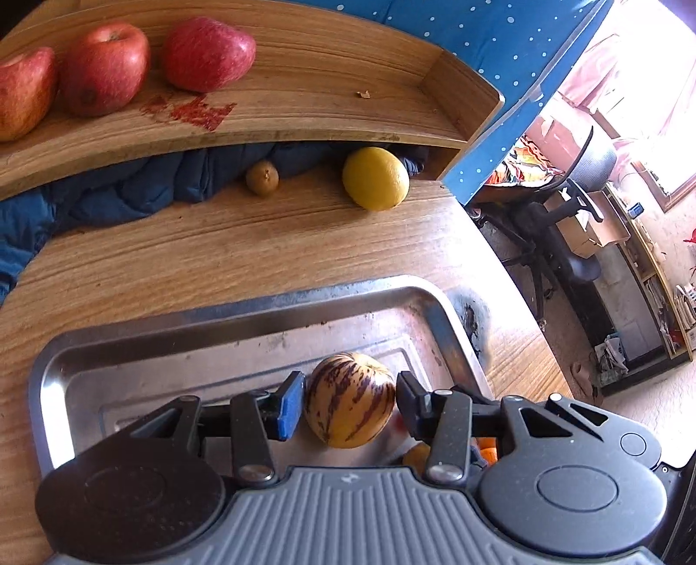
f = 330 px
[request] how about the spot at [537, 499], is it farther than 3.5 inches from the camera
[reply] nope
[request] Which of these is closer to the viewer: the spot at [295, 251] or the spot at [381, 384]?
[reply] spot at [381, 384]
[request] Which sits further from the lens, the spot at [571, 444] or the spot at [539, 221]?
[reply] spot at [539, 221]
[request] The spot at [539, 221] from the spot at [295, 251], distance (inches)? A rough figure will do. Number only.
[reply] 56
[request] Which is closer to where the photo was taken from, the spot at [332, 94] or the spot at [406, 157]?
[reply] spot at [332, 94]
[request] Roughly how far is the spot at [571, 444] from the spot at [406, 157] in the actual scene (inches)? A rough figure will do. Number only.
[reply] 13
